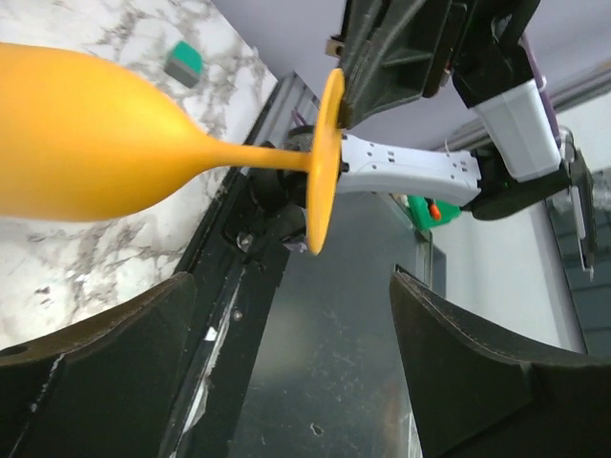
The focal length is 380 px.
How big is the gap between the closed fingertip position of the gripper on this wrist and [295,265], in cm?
42.2

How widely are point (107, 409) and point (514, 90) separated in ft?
1.221

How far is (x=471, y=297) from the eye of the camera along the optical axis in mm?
2501

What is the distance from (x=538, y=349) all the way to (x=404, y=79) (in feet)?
0.590

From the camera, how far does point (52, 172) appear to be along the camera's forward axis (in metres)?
0.144

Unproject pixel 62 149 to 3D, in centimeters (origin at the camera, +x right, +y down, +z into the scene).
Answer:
(-9.3, -3.2, 14.0)

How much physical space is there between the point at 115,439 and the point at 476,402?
0.081m

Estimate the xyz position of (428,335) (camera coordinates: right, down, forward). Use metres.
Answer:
(0.032, 0.028, 0.101)

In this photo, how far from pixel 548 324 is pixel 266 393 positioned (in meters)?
2.168

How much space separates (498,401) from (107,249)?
0.379 metres

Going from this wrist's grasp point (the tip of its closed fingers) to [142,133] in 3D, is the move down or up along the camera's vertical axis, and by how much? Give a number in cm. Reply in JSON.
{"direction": "up", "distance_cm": 5.9}

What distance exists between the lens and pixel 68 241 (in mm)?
340

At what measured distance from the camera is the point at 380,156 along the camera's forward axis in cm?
47.1

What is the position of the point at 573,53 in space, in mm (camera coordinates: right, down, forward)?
(419, -285, 586)

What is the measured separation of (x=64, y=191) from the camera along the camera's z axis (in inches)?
5.90

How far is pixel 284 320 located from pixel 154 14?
0.452 m

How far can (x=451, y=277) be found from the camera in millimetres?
2689

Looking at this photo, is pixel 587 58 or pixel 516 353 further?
pixel 587 58

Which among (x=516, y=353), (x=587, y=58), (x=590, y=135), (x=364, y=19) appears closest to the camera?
(x=516, y=353)

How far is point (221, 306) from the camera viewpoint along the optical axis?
448 mm

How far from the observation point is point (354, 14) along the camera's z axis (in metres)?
0.175

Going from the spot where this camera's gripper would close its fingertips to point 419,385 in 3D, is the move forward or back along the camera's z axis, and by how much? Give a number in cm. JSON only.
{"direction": "back", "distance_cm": 4.0}

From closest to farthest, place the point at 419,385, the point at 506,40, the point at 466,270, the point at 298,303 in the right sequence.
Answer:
1. the point at 419,385
2. the point at 506,40
3. the point at 298,303
4. the point at 466,270

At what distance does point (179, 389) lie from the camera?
38.0 cm

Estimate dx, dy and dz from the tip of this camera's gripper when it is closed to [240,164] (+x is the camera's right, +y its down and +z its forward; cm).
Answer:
(-2.3, -4.9, 1.3)

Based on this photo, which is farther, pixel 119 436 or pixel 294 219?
pixel 294 219
